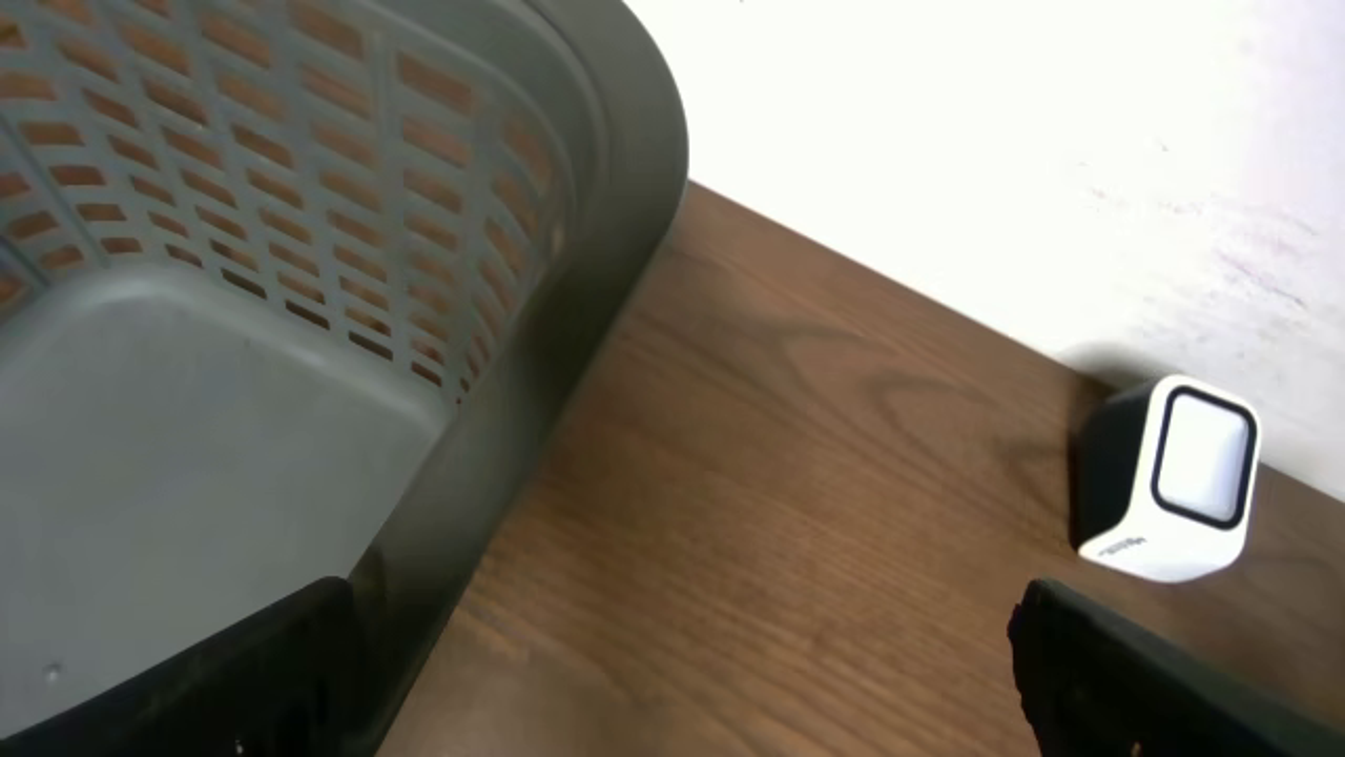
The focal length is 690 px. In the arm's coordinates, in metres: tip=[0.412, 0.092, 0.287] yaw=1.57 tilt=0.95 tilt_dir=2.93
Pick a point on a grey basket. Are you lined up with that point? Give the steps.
Grey basket: at (333, 188)
Where the gripper would land if it went straight down: (510, 690)
Gap right in the image ~ -0.098 m
Gap up in the image ~ 0.168 m
Image right, in the arm's axes = (cos(yaw), sin(yaw)) = (cos(1.57), sin(1.57)) = (0.001, 1.000)
Image up, in the arm's axes = (-sin(yaw), cos(yaw)) = (-1.000, 0.001)
Move = gap right * image right + gap up * image up = -0.098 * (0.001, 1.000) + 0.168 * (-1.000, 0.001) = (-0.168, -0.098) m
New position = tip + move = (0.412, 0.092) + (-0.168, -0.098) = (0.244, -0.006) m
Length of the move = sqrt((-0.168)**2 + (-0.098)**2) = 0.194 m
Lined up (within 0.02 m)? 0.194 >= 0.02, so no
